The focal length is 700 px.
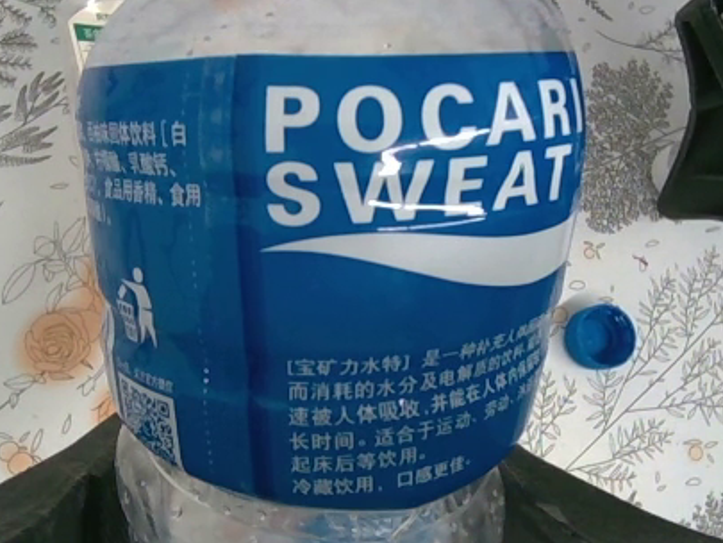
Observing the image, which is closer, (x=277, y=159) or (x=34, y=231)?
(x=277, y=159)

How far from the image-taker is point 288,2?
70 mm

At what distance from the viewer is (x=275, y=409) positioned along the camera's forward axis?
0.232 ft

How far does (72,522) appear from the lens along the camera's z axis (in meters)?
0.080

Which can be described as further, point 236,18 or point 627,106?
point 627,106

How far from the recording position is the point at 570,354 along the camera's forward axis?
13.57 inches

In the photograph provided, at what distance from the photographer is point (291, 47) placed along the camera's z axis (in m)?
0.066

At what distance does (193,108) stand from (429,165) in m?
0.023

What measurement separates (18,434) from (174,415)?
0.793 feet

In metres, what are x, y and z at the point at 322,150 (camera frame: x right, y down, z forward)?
(-0.004, -0.011, 0.065)

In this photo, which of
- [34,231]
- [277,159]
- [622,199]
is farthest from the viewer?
[622,199]

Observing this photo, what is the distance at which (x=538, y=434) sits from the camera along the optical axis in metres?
0.334

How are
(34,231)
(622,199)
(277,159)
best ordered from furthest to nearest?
(622,199), (34,231), (277,159)

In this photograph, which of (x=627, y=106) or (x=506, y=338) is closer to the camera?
(x=506, y=338)

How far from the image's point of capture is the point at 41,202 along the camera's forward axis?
0.973ft

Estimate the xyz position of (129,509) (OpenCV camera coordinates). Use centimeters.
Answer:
(-2.9, 3.0, 8.3)

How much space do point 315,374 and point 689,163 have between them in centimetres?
30.7

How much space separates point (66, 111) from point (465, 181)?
283 mm

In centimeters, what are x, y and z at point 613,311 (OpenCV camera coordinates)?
(12.0, 2.0, 34.6)

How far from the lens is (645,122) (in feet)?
1.249

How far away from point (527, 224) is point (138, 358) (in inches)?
1.74

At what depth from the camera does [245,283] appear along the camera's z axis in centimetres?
6.7

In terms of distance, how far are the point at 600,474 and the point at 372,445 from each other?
29.9 centimetres
